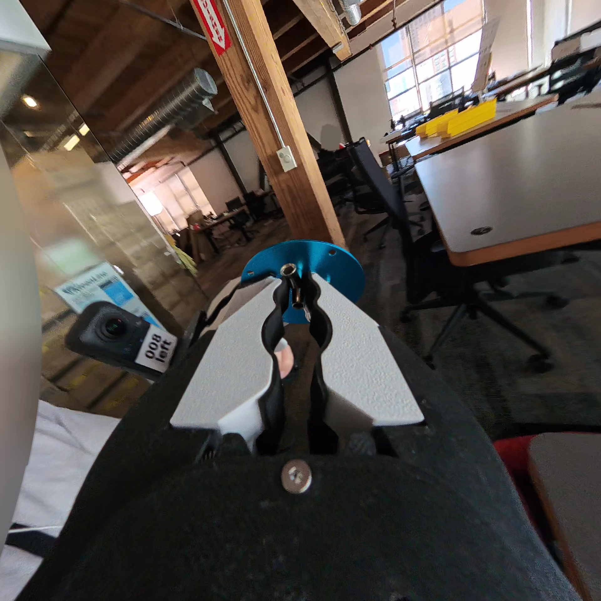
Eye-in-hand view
Query: Depth estimate for the wooden post seen at (293,130), please. Use feet. Answer in JSON.
Result: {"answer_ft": 5.0}
Query: Which is at a greater distance from the camera, the small metal screw seen at (297,297) or pixel (178,115)? Answer in JSON.
Result: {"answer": "pixel (178,115)"}
Query: please estimate depth for the disc seen at (338,276)
Use feet. Answer in JSON.
Result: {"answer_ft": 0.5}
Query: Verify: the office chair seen at (383,195) has smaller depth from the camera than pixel (519,354). Answer in JSON.
Result: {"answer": true}
Query: What distance is there between the office chair seen at (383,195) and pixel (42,226) in feet? Answer in JSON.
Result: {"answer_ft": 6.9}
Query: From where this photo was taken, how far away is pixel (42,226) in feet? Answer in JSON.
Result: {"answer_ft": 5.4}
Query: How far back from the lens is pixel (31,154) in feet? Answer in JSON.
Result: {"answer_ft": 5.6}
Query: how far between the small metal screw seen at (297,297) and the disc seen at (338,276)
Use feet. Answer in JSON.
Result: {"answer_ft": 0.1}
